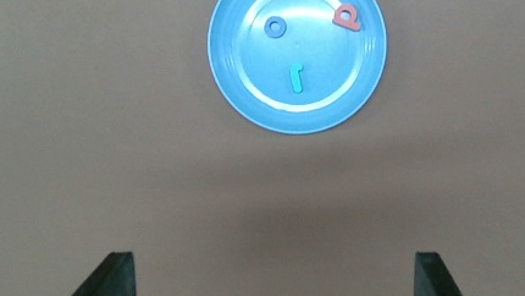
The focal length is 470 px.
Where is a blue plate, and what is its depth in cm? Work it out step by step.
Position in the image: (298, 33)
Endpoints: (209, 44), (386, 44)
Size in pixels = 386 − 209 = 177 px
Actual size ≈ 19.7 cm
Depth = focal length × actual size / size in pixels = 470 × 19.7 / 177 = 52.3 cm
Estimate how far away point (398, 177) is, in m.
0.551
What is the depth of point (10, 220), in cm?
56.2
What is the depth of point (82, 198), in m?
0.559
